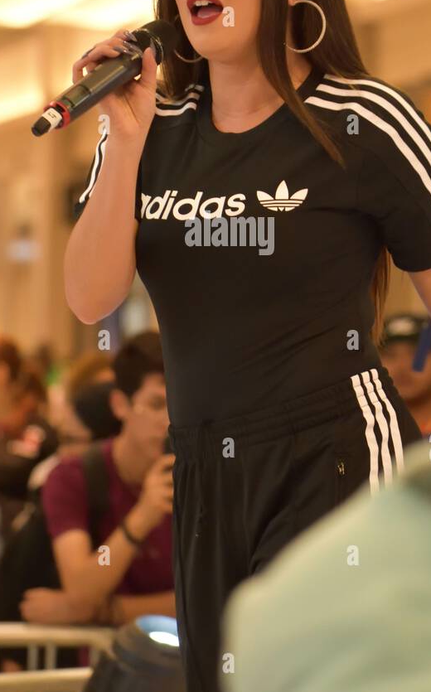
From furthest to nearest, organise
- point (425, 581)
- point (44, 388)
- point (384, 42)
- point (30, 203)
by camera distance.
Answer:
point (30, 203) > point (384, 42) > point (44, 388) > point (425, 581)

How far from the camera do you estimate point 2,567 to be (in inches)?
143

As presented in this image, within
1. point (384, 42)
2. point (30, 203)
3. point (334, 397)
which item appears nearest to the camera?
point (334, 397)

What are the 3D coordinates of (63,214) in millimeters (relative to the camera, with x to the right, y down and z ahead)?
(-1342, -1163, 14506)

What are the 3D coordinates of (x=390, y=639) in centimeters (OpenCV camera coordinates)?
(6, 10, 54)

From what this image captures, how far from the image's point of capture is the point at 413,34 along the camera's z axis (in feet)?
37.2

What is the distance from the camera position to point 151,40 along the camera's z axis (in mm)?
1642

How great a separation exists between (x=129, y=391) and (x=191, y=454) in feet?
6.34

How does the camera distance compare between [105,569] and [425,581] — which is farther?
[105,569]

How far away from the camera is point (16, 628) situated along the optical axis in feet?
10.6

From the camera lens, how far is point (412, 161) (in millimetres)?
1675

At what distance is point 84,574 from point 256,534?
1.75 metres

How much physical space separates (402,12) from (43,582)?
28.0 ft

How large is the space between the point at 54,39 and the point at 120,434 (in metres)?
10.3

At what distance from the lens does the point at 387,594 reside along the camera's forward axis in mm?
539

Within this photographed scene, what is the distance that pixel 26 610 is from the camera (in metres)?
3.31

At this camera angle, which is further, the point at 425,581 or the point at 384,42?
the point at 384,42

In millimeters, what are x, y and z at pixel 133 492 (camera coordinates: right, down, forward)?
(-174, 312, 3527)

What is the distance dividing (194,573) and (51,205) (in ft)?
44.2

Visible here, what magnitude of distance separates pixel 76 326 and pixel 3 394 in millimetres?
8220

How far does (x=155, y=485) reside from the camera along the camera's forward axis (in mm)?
3218

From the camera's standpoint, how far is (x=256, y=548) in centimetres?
160

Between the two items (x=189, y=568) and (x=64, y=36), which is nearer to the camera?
(x=189, y=568)
